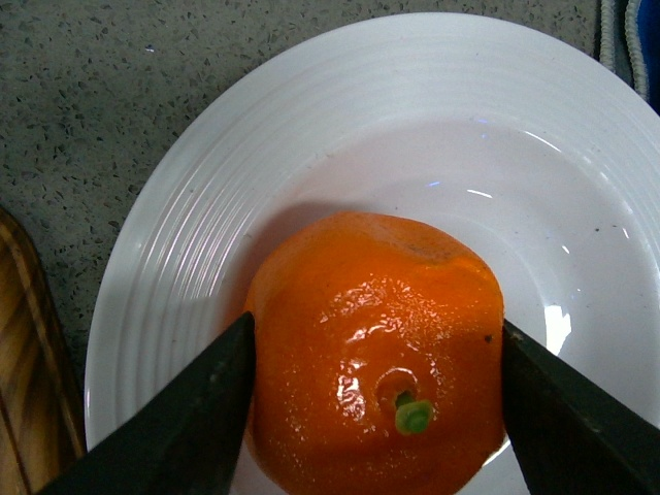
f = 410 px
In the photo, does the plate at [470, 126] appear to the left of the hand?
No

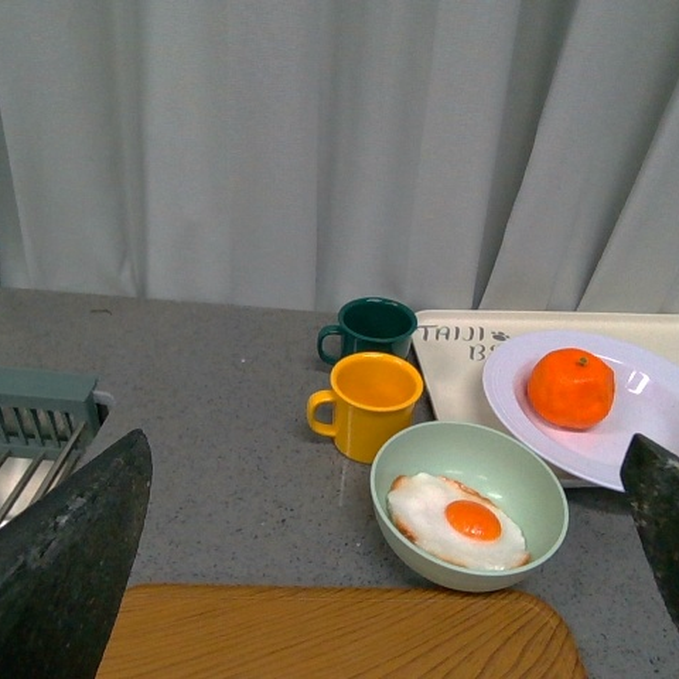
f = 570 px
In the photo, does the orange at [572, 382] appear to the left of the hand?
No

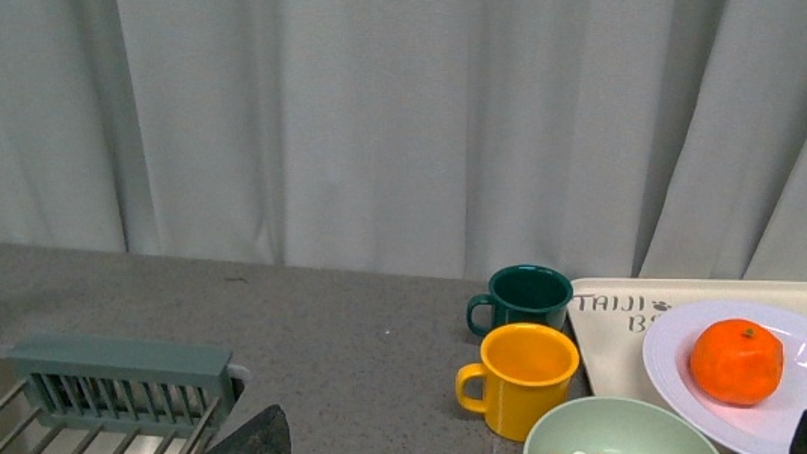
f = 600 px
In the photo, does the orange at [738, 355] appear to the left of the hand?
No

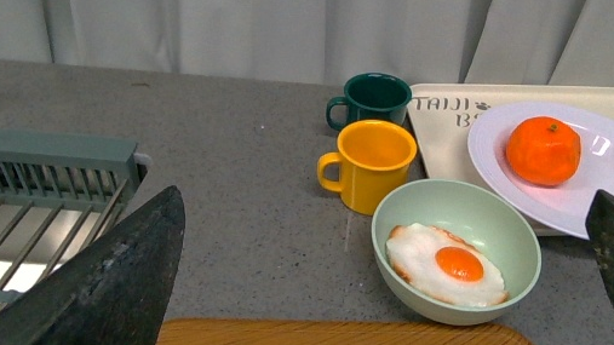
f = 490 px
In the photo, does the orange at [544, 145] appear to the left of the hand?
No

